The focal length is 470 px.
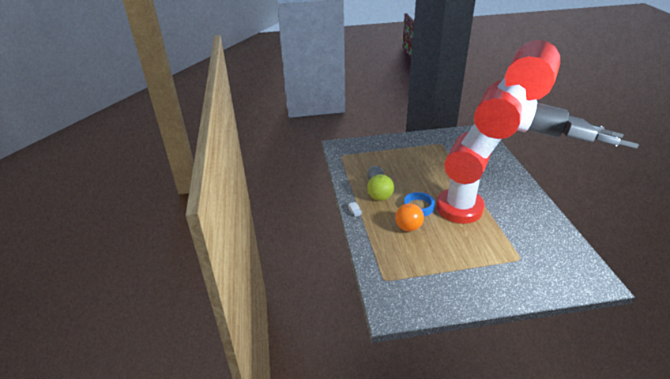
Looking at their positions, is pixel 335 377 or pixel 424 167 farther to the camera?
pixel 335 377

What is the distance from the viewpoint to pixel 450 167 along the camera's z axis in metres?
1.31

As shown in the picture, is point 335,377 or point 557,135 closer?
point 557,135

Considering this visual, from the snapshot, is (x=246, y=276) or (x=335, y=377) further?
(x=335, y=377)

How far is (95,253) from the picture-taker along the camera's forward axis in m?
2.59

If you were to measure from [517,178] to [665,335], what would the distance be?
3.965 ft

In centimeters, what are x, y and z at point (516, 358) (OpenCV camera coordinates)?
(77.9, 72.8, 200.2)

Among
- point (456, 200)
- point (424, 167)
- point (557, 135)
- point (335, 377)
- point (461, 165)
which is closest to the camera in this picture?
point (557, 135)

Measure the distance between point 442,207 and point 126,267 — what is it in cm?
184.8

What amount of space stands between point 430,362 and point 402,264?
93.7 cm

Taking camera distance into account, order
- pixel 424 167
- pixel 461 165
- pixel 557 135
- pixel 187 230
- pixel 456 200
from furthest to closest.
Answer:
pixel 187 230
pixel 424 167
pixel 456 200
pixel 461 165
pixel 557 135

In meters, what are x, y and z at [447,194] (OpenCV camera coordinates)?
(0.351, 0.016, 1.451)

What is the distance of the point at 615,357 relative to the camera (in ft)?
6.55

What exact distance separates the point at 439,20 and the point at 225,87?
3.914ft

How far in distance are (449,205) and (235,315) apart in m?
0.70

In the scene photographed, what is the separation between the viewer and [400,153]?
171.0cm

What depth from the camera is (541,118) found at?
3.634 feet

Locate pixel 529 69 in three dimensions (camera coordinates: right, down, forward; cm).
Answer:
(44.5, -27.4, 106.6)

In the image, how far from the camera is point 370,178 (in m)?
1.54

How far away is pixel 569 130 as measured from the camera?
1068 mm

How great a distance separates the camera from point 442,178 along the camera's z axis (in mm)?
1581

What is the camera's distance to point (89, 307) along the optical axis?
2.29 m

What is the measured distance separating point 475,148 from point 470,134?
4.1 cm
